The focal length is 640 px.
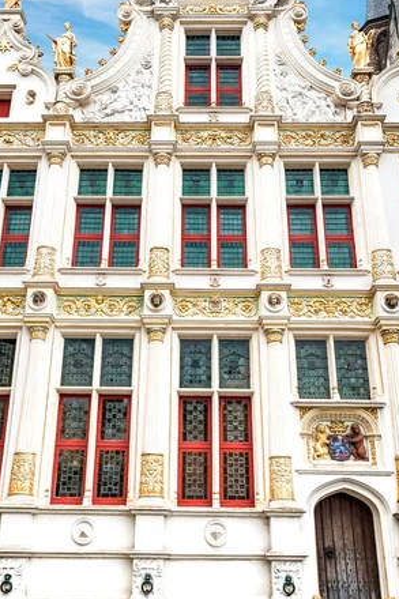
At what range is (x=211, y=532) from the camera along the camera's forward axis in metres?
11.7

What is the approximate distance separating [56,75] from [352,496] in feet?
37.8

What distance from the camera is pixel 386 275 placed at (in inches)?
521

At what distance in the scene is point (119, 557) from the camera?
1148cm

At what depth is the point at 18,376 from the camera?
12.7 meters

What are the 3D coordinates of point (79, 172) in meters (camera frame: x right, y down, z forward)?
(-2.77, -2.94, 14.69)

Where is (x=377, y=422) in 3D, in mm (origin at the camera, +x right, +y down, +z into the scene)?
(3371, 2324, 12409)

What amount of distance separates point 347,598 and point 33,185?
414 inches

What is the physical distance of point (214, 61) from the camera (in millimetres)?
15576

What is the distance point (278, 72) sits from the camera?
1557 cm

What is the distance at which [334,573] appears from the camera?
467 inches

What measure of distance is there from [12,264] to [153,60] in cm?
622

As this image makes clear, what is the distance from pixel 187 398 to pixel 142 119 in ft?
21.8

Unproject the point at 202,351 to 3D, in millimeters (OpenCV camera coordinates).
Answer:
(53, 1061, 13174)

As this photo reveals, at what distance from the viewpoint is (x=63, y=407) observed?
12.8m

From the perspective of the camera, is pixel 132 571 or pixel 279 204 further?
pixel 279 204

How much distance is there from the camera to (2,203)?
14231 millimetres

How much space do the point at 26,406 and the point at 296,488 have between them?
521cm

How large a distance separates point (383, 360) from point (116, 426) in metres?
5.37

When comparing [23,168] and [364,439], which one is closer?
[364,439]

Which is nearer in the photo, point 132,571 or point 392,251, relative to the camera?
point 132,571
